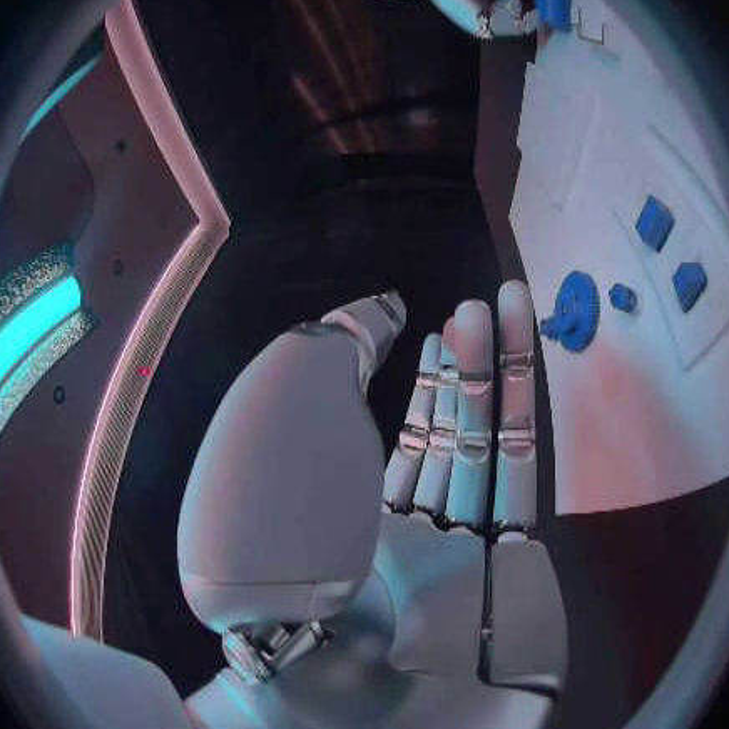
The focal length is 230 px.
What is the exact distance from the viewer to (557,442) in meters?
0.183

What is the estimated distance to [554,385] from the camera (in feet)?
0.661

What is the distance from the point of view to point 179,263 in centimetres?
112.7

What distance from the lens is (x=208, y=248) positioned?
1282 mm

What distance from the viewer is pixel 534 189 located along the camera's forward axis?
8.50 inches

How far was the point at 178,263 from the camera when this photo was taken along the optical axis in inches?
43.97

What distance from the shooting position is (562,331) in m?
0.159

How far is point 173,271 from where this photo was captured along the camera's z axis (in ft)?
3.572
